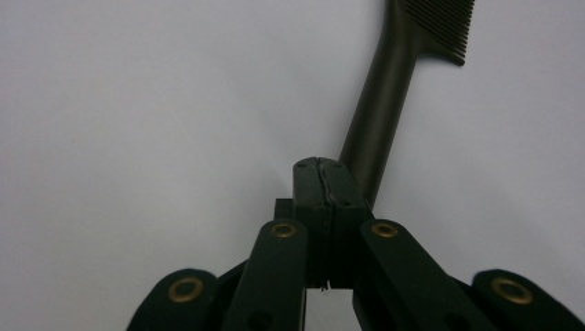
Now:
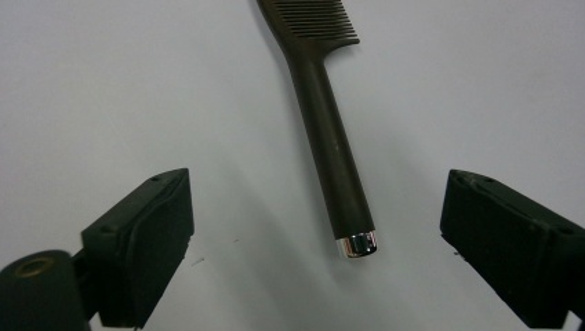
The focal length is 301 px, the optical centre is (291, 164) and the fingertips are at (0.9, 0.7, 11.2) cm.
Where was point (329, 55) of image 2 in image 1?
[426, 57]
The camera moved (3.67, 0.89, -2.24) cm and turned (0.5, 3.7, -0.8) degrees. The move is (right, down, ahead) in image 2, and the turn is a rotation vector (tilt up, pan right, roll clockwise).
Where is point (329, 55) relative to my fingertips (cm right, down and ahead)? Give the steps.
Same point in image 1: (426, 57)
Lens distortion: small
Corrected for the turn = (426, 57) rotated by (-0.5, -3.7, 0.8) degrees = (404, 64)
Parallax in x = 404 - 329 = 75 px
Pixels from centre = 404 - 291 = 113 px
Depth = (focal length * move right - pixels from centre * move ahead) / parallax = (301 * 3.67 - 113 * (-2.24)) / 75 = (1104.67 - (-253.12)) / 75 = 1357.79 / 75 = 18.1 cm
Right of the camera = (x - centre x) * depth / focal length = (329 - 291) * 18.1 / 301 = 2.3 cm
Down from the camera = (y - centre y) * depth / focal length = (55 - 164) * 18.1 / 301 = -6.6 cm
From the fingertips = (right, down, depth) - fingertips = (2.3, -6.6, 18.1) - (0.9, 0.7, 11.2) = (1.4, -7.3, 6.9) cm
Between the fingers? no
